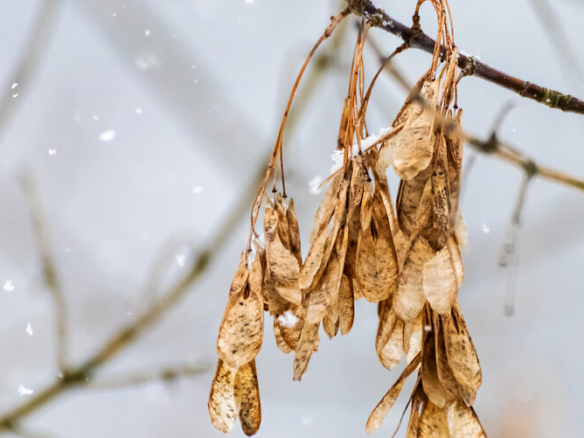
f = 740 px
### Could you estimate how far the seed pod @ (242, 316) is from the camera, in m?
I'd say 0.218 m.

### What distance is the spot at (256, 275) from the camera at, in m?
Maybe 0.221 m.

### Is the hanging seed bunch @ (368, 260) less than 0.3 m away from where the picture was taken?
yes

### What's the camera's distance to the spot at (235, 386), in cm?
Depth: 22.7 cm.

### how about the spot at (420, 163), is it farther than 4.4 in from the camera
yes

